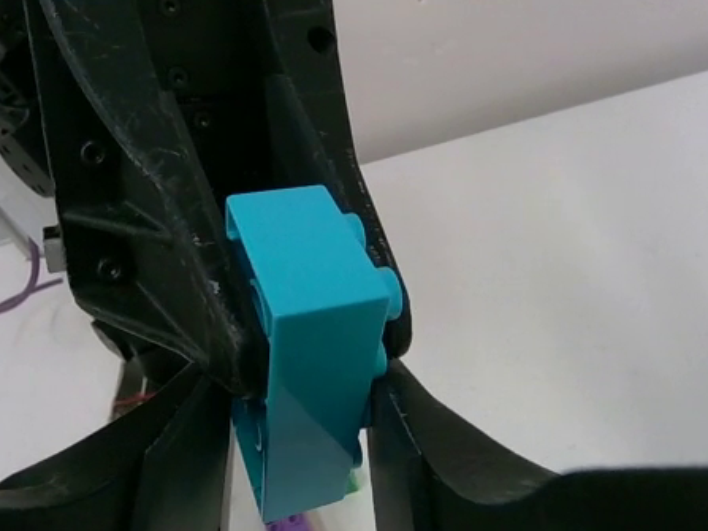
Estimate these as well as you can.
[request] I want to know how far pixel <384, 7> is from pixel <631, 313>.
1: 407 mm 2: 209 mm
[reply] 1
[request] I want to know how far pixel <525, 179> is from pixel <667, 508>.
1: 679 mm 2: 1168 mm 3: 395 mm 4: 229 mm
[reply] 1
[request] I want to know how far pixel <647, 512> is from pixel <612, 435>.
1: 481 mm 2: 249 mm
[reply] 1
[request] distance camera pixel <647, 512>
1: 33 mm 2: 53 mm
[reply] 1
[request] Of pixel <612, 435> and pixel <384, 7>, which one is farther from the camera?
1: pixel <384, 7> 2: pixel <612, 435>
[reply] 1
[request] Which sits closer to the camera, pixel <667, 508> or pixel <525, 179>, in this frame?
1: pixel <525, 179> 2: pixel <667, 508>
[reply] 2
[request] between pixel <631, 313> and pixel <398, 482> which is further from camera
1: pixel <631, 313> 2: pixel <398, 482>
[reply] 1
